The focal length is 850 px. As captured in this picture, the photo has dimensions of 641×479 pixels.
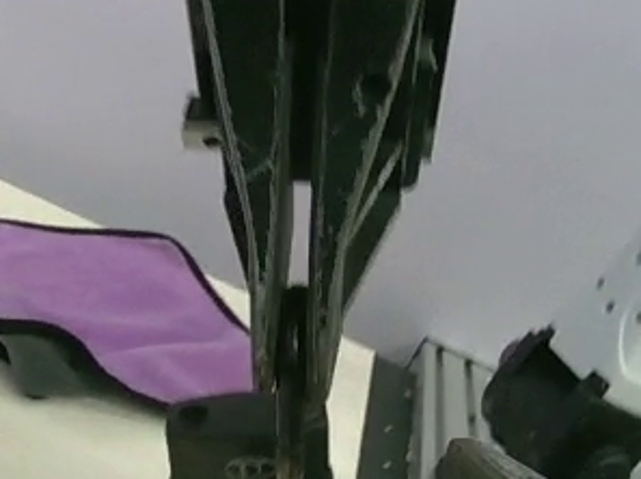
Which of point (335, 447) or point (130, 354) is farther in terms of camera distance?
point (335, 447)

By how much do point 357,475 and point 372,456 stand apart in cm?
3.5

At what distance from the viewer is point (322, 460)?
0.271 m

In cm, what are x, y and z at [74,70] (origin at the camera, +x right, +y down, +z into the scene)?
(-22.8, -15.6, 78.0)

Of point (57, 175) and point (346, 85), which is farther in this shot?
point (57, 175)

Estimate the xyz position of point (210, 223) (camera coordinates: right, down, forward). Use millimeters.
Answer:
(-107, -15, 812)

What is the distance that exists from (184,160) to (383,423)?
0.310 m

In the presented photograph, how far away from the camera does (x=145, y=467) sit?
0.472 meters

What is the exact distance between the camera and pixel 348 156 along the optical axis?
21.7 centimetres

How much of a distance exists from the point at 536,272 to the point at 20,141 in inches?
19.74

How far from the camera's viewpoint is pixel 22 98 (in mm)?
794

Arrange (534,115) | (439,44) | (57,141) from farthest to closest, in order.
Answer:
1. (57,141)
2. (534,115)
3. (439,44)

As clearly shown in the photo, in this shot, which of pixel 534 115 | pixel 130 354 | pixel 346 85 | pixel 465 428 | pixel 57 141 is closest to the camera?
pixel 346 85

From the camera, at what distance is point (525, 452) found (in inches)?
18.20

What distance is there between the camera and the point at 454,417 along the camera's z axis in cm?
70.1

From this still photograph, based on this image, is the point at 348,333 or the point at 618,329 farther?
the point at 348,333

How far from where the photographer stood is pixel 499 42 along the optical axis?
73.5cm

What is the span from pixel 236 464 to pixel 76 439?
0.776 feet

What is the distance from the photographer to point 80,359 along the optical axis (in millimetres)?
486

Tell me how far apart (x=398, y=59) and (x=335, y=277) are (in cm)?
5.5

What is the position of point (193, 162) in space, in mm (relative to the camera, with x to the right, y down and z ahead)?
(-120, -71, 797)

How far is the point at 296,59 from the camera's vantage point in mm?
216

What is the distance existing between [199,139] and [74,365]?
25.9 centimetres
